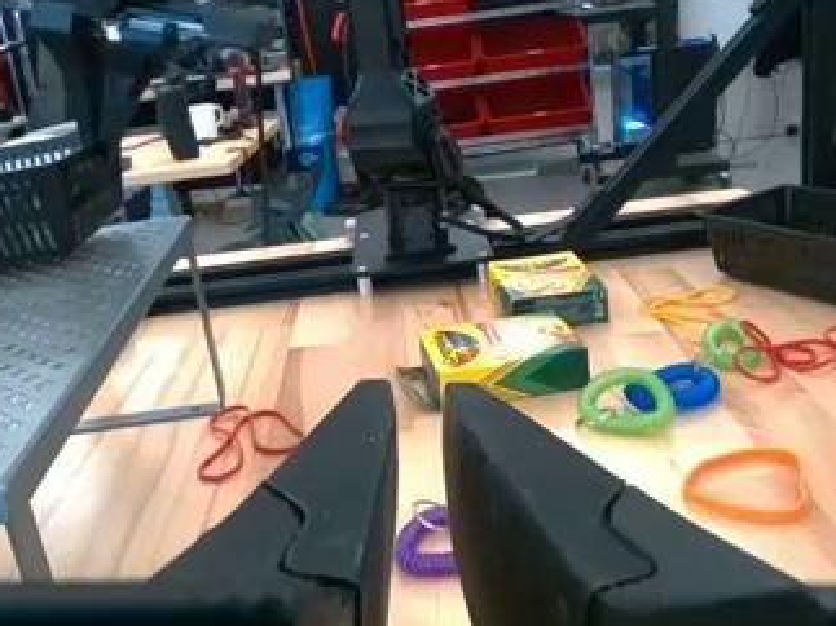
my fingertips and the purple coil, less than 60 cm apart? Yes.
